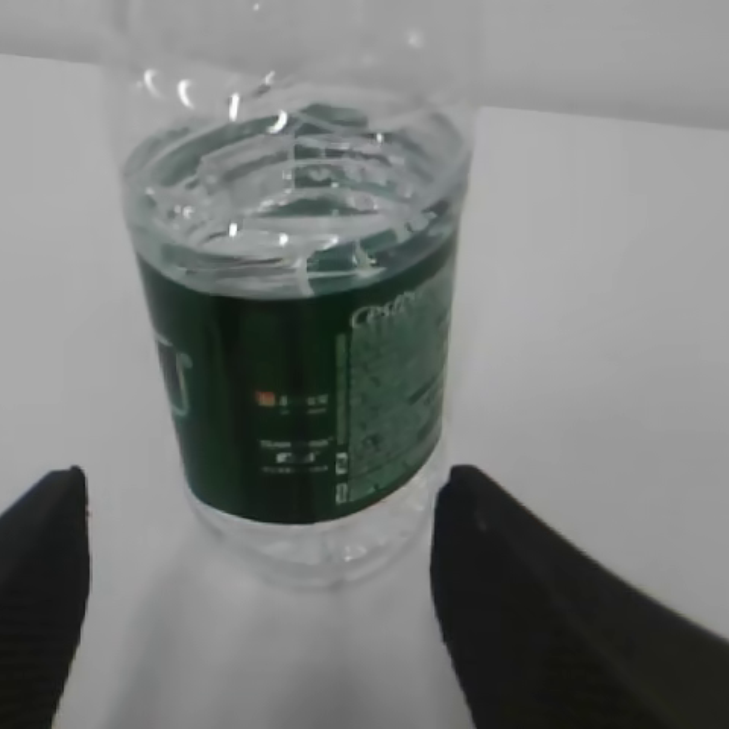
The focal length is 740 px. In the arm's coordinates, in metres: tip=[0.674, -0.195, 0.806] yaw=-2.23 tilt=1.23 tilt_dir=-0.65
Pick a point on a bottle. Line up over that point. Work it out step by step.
Bottle: at (296, 350)
Spot straight below the gripper: (261, 636)
Gap right in the picture: about 0.008 m
Gap up in the picture: about 0.016 m
Picture right, in the arm's axes = (cos(yaw), sin(yaw)) = (cos(-2.23), sin(-2.23)) = (-0.612, -0.790)
Picture up, in the arm's axes = (-sin(yaw), cos(yaw)) = (0.790, -0.612)
Move = gap right * picture right + gap up * picture up = 0.008 * (-0.612, -0.790) + 0.016 * (0.790, -0.612) = (0.008, -0.016) m
Goal = tip + move = (0.674, -0.195) + (0.008, -0.016) = (0.682, -0.211) m
Distance to move = sqrt(0.008^2 + (-0.016)^2) = 0.018 m
Lined up before the move (within 0.02 m)? 0.018 < 0.02, so yes
